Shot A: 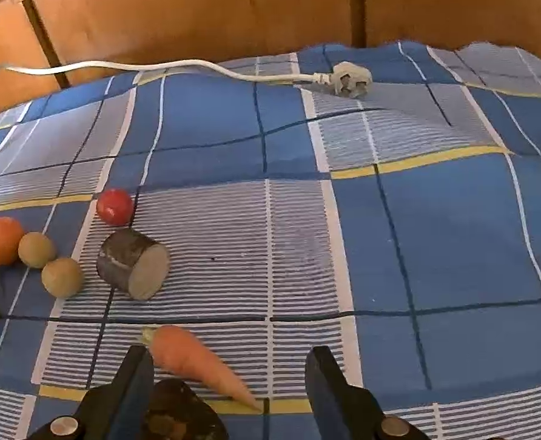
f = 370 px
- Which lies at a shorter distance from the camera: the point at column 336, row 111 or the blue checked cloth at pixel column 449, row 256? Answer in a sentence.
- Looking at the point at column 336, row 111 and the blue checked cloth at pixel column 449, row 256, the camera sits closer to the blue checked cloth at pixel column 449, row 256.
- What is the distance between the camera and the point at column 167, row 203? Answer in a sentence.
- The distance from the camera to the point at column 167, row 203 is 24.8 centimeters.
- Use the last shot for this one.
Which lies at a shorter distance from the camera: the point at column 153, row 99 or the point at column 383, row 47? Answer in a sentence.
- Between the point at column 153, row 99 and the point at column 383, row 47, the one that comes first in depth is the point at column 153, row 99.
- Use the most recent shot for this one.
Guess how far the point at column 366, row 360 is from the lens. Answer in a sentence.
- The camera sees the point at column 366, row 360 at a depth of 16.3 centimeters.
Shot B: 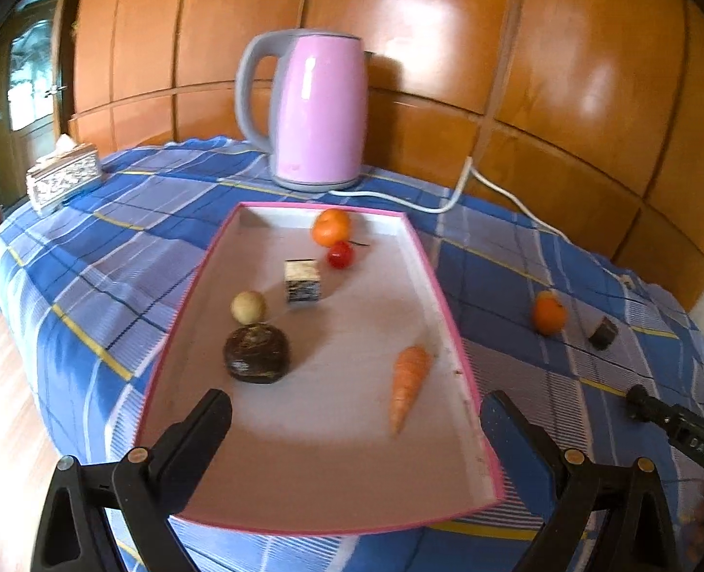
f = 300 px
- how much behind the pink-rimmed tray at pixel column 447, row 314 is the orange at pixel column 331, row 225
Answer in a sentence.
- Compared with the pink-rimmed tray at pixel column 447, row 314, the orange at pixel column 331, row 225 is farther from the lens by 7.2 centimeters.
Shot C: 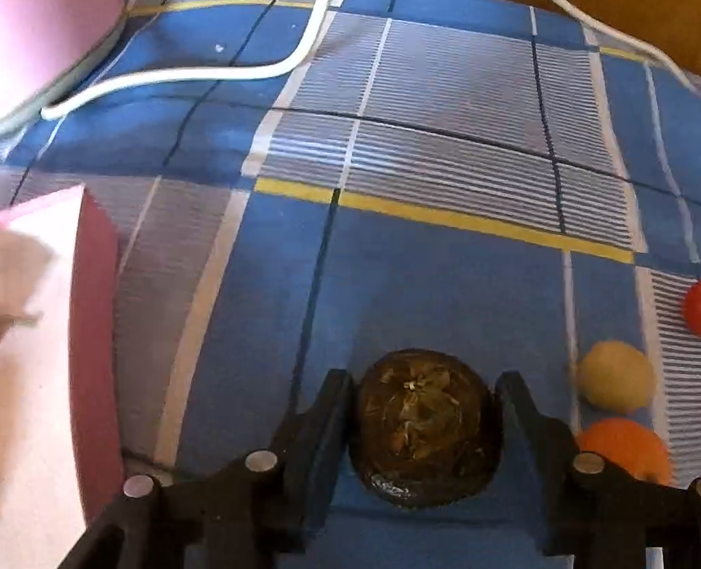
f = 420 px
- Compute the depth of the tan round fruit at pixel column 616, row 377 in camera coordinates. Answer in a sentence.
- Looking through the camera, the tan round fruit at pixel column 616, row 377 is about 11.0 centimeters away.
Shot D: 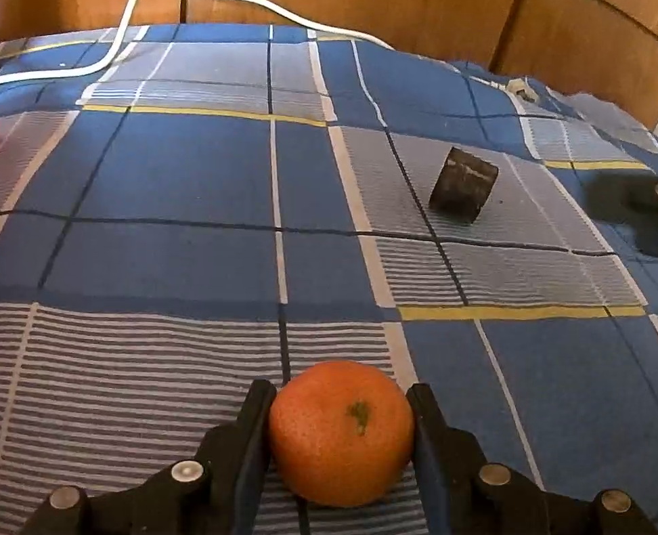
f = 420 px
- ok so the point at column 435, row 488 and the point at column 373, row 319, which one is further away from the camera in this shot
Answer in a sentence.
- In this photo, of the point at column 435, row 488 and the point at column 373, row 319, the more distant one is the point at column 373, row 319.
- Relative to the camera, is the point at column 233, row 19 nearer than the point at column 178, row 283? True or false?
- False.
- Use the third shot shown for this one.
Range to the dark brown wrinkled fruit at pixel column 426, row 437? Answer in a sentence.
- The depth of the dark brown wrinkled fruit at pixel column 426, row 437 is 8.9 centimeters.
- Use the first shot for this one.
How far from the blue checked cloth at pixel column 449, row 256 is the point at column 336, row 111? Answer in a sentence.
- distance from the point at column 336, row 111 to the blue checked cloth at pixel column 449, row 256 is roughly 12.9 centimeters
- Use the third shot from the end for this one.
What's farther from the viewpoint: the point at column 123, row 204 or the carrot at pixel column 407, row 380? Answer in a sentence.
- Between the point at column 123, row 204 and the carrot at pixel column 407, row 380, the more distant from the lens is the point at column 123, row 204.
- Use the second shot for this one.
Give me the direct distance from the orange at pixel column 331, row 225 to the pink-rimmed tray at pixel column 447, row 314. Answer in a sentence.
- The straight-line distance between the orange at pixel column 331, row 225 and the pink-rimmed tray at pixel column 447, row 314 is 13.7 centimeters.
